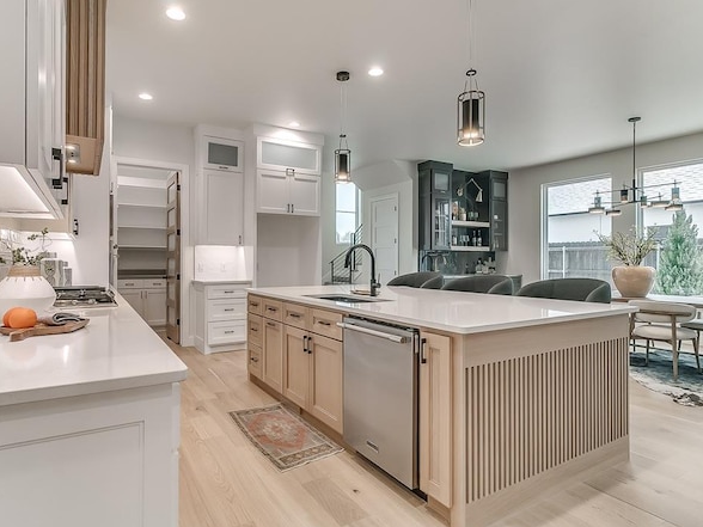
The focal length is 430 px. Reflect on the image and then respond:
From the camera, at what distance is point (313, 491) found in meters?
2.08

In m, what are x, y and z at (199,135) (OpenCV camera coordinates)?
(-1.92, -1.61, 5.31)

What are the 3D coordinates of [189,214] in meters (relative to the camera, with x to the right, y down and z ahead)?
(-2.06, -0.63, 5.38)

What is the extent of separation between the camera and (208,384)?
12.7 ft

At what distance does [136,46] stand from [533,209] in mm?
6947

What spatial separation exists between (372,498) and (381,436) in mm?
278

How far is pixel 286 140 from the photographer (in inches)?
221

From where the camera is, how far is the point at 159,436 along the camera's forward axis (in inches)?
38.4

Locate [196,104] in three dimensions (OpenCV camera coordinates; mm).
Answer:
(-1694, -1739, 4617)

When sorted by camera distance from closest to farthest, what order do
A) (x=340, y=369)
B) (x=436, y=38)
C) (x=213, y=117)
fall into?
(x=340, y=369)
(x=436, y=38)
(x=213, y=117)

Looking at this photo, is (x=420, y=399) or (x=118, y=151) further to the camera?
(x=118, y=151)

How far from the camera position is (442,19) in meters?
2.99

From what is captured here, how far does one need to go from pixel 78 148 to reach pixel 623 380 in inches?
117

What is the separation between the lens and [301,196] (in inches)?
227

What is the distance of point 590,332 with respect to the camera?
2.21m

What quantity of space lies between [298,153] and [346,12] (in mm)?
2940

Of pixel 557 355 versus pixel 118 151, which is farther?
pixel 118 151

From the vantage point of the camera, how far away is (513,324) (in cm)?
183

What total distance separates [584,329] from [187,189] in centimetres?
474

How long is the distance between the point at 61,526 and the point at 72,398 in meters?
0.27

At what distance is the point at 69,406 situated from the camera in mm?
875

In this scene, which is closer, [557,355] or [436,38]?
[557,355]

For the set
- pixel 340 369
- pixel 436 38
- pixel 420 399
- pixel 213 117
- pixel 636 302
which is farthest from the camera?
pixel 213 117
